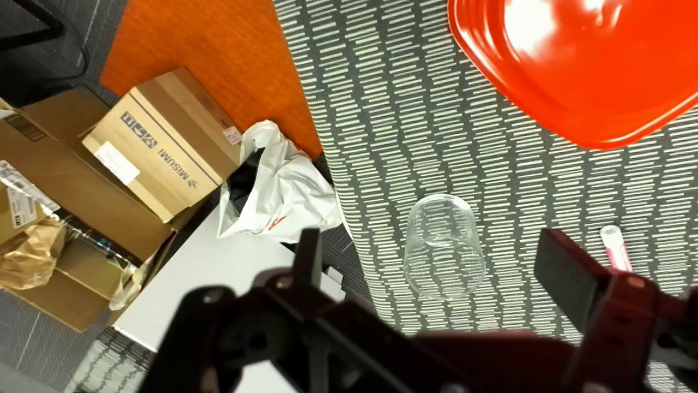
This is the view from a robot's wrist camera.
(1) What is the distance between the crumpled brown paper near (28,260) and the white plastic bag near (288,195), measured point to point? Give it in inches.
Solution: 26.7
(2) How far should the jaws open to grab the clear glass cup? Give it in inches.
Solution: 3.5
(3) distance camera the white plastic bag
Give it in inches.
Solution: 38.0
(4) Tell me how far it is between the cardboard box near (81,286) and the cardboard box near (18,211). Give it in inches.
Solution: 10.5
